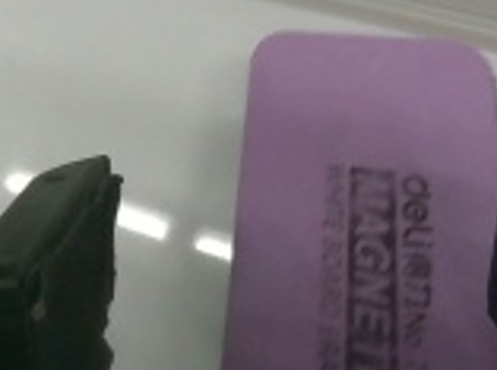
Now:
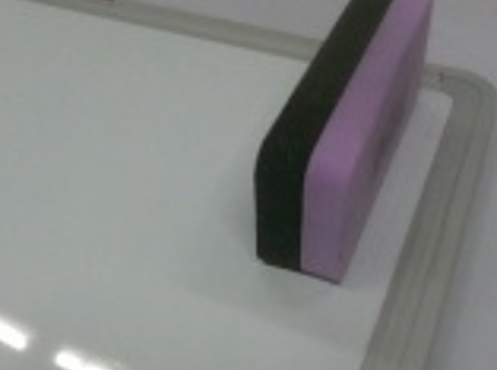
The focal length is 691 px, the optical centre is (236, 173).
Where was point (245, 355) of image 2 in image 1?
out of view
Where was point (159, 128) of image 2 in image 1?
[209, 210]
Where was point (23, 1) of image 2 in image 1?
out of view
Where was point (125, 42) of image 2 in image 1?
[105, 9]
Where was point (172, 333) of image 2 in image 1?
out of view
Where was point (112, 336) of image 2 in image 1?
out of view
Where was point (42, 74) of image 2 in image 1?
out of view
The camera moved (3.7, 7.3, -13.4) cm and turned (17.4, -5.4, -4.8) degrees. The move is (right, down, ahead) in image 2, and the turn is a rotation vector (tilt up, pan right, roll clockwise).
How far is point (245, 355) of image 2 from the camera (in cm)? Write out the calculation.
In image 1: out of view, so can't triangulate
Depth by eye: about 20.5 cm
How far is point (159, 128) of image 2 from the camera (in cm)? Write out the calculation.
In image 1: (209, 210)
Lens distortion: small
With the camera's turn undone = (209, 210) rotated by (-17.4, 5.4, 4.8) degrees = (263, 431)
Shift in y = 431 - 128 = 303 px
Pixels from centre = 431 - 173 = 258 px
Depth = (focal length * move down - pixels from centre * move ahead) / shift = (691 * 7.3 - 258 * (-13.4)) / 303 = (5044.3 - (-3457.2)) / 303 = 8501.5 / 303 = 28.1 cm
